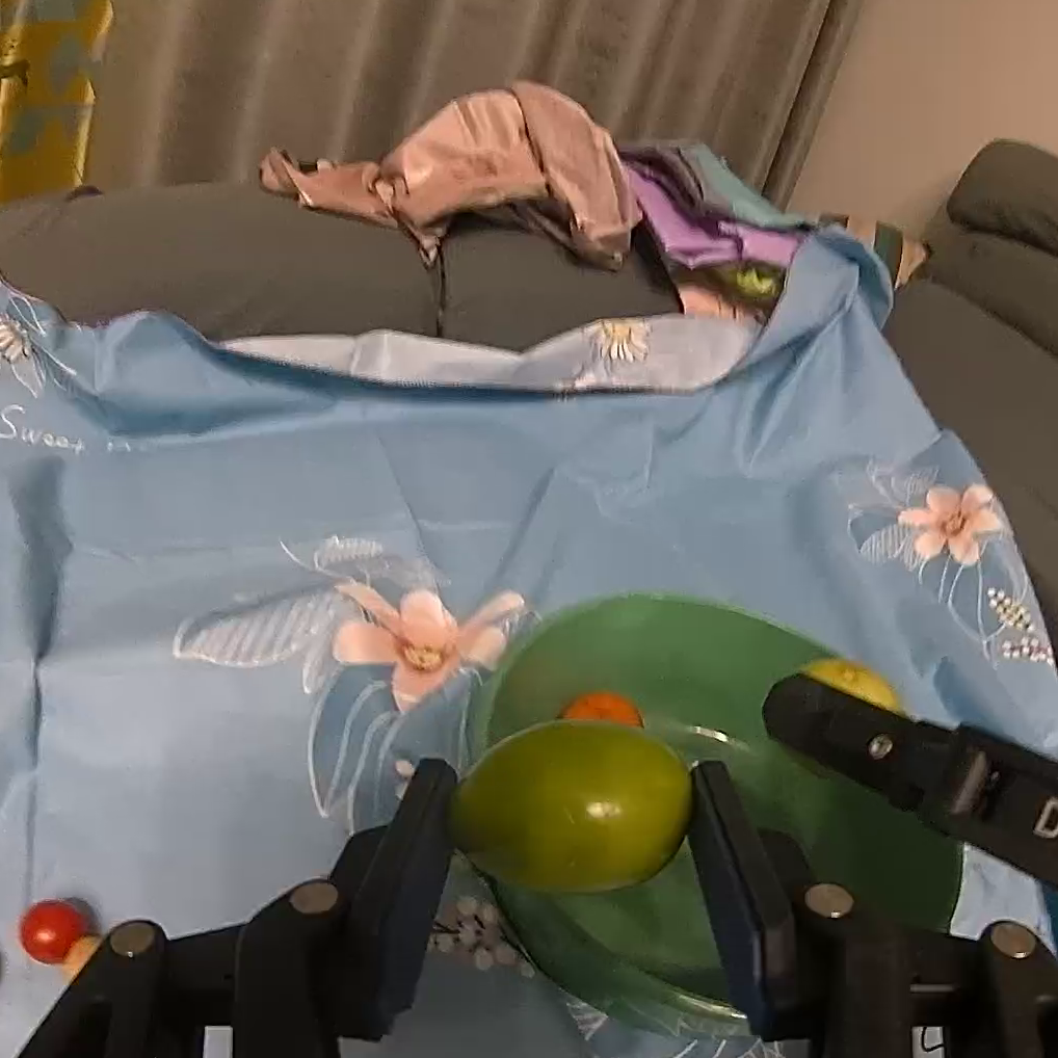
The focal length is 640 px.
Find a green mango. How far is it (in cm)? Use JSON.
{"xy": [575, 808], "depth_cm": 10.0}
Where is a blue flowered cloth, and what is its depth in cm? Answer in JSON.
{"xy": [118, 615], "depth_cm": 27.1}
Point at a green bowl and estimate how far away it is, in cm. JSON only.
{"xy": [702, 666], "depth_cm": 31.9}
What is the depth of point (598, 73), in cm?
81.1
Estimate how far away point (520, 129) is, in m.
0.494
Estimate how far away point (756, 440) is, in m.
0.642
